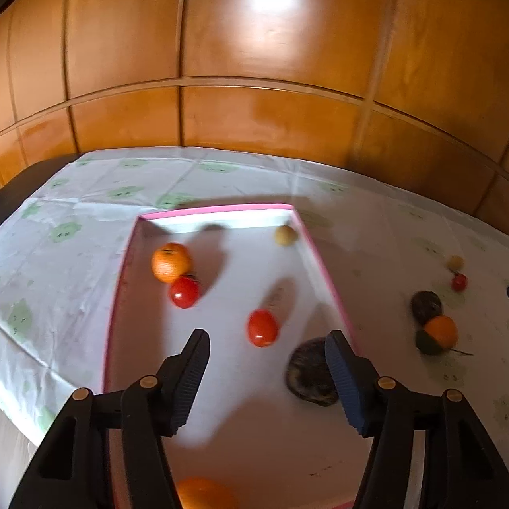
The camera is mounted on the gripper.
Where along the depth axis is the small yellow fruit near column 284, row 233, counting from the camera?

0.263 m

please estimate depth for the dark fruit near column 426, row 305

0.219 m

Would a 0.05 m slot accommodate the tomato near column 263, row 330 widthwise?

Yep

